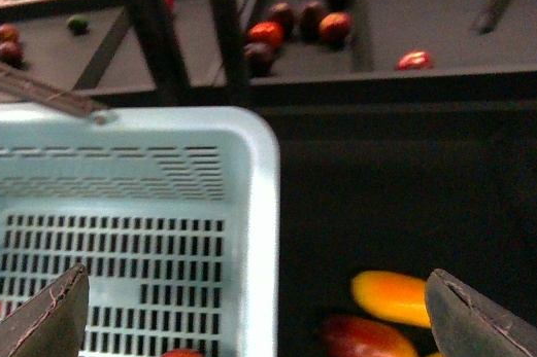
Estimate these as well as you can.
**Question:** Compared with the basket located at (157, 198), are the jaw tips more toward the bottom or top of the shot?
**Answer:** The jaw tips are nearer the bottom of the shot than the basket located at (157, 198).

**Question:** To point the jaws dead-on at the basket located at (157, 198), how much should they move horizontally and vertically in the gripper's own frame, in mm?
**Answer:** To line the gripper up with the basket located at (157, 198) in its own frame, it should move 85 mm to the left and 176 mm down.

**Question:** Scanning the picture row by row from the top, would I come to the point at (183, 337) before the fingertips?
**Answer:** No.

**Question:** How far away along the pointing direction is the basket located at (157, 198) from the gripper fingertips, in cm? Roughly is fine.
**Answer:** Around 33 cm forward.

